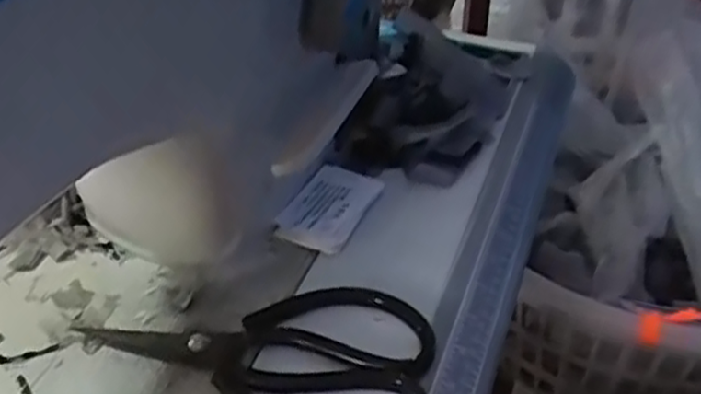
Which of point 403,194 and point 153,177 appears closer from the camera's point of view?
point 153,177

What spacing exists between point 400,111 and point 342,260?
13.7 cm

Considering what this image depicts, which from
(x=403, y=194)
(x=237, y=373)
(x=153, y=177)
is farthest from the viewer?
(x=403, y=194)

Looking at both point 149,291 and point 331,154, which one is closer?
point 149,291

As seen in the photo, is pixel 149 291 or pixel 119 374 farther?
pixel 149 291

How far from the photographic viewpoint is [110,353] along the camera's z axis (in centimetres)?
38.3

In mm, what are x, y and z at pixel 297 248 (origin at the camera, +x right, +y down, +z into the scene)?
(-32, 31, 447)

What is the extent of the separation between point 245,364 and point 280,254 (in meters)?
0.09

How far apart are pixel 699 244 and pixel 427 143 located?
319 millimetres

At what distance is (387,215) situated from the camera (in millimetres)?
477

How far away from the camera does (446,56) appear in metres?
0.58

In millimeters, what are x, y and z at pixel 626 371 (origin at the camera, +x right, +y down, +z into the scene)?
(241, 153, 640)

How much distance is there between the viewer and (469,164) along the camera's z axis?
1.662ft

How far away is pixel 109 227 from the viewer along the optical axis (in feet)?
1.46

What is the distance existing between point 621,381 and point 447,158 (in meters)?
0.30

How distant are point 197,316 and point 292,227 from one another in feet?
0.27

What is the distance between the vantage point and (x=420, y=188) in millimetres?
493

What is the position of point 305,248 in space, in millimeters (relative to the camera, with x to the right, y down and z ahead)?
(-27, 31, 447)

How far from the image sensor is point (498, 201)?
1.642ft

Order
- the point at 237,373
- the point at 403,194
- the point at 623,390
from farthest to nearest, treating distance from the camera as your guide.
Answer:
the point at 623,390 > the point at 403,194 > the point at 237,373

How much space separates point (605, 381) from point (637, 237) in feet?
0.45

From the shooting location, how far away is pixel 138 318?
40.3 cm

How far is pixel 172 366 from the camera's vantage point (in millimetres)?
379
